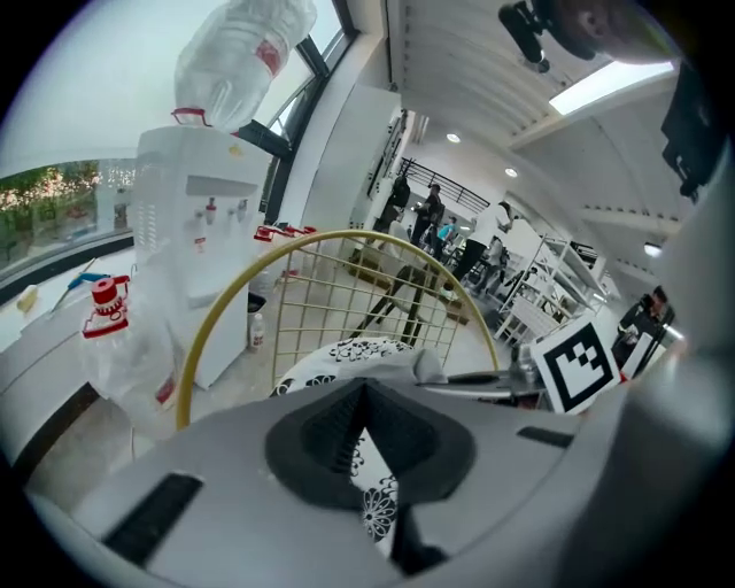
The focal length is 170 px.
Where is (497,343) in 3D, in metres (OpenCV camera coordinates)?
(2.007, 0.739, 2.198)

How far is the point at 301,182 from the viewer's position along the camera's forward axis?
1.282 meters

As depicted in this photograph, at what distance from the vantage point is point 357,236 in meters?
0.268

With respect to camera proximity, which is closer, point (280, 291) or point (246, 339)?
point (246, 339)

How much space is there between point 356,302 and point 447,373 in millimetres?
997

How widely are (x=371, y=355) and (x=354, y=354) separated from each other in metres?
0.041

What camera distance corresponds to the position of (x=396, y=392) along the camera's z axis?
0.283ft

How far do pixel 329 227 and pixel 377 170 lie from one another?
74.3 cm

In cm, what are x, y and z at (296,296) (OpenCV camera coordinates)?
(-53.3, 1.3, 130.6)

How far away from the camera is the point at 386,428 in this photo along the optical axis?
0.267 feet

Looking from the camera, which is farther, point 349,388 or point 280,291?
point 280,291

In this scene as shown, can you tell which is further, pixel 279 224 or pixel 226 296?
pixel 279 224

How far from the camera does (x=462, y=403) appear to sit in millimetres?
68

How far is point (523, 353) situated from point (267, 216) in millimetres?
1855

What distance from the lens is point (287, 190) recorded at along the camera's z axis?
1.318 meters

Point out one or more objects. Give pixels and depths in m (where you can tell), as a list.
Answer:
- seat (320,358): 0.259 m
- cloth (385,364): 0.204 m
- water dispenser (190,247)

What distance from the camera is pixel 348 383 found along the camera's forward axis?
0.097m

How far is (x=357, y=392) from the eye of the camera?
0.308 ft
